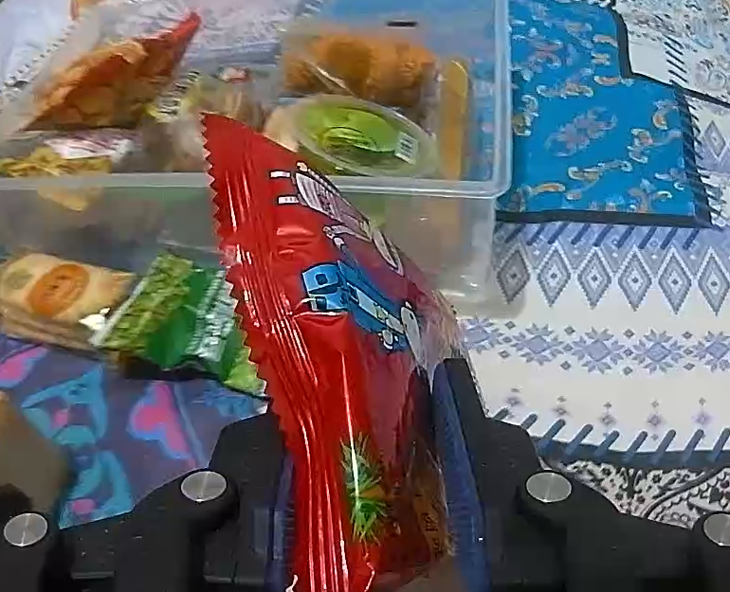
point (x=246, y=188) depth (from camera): 108 mm
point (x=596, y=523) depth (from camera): 71 mm
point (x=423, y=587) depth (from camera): 159 mm
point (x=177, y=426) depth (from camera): 207 mm
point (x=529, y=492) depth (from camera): 77 mm
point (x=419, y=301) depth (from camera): 129 mm
